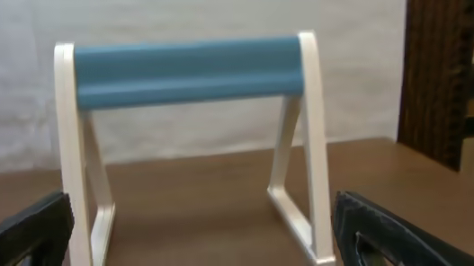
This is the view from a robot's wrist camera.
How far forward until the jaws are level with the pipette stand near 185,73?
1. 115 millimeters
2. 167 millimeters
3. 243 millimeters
3
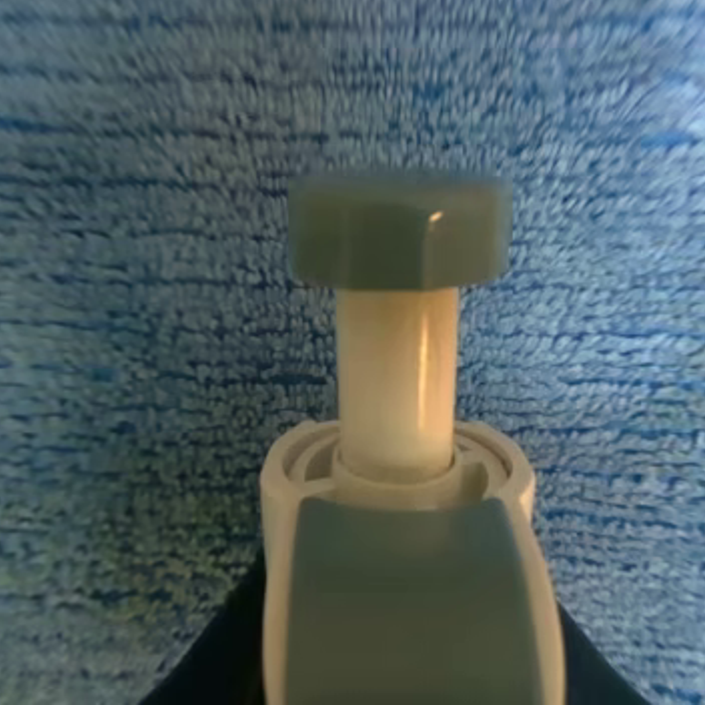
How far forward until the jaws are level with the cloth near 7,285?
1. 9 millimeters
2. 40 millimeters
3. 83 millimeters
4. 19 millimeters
4
